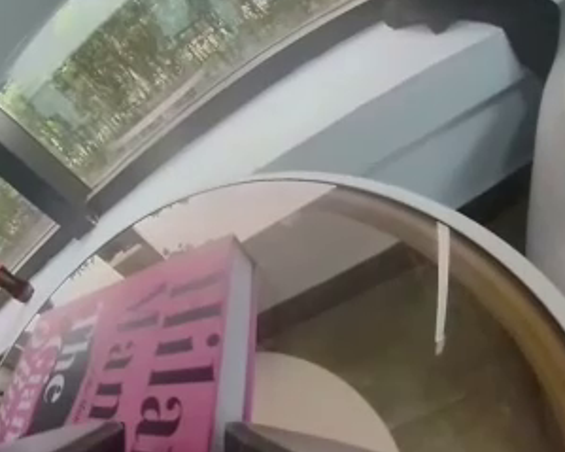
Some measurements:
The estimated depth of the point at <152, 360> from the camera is 12 cm.
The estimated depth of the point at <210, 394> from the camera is 10 cm.
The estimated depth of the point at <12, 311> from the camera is 55 cm.
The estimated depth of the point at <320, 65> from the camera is 58 cm.
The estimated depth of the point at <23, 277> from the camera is 61 cm.
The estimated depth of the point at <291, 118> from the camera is 48 cm.
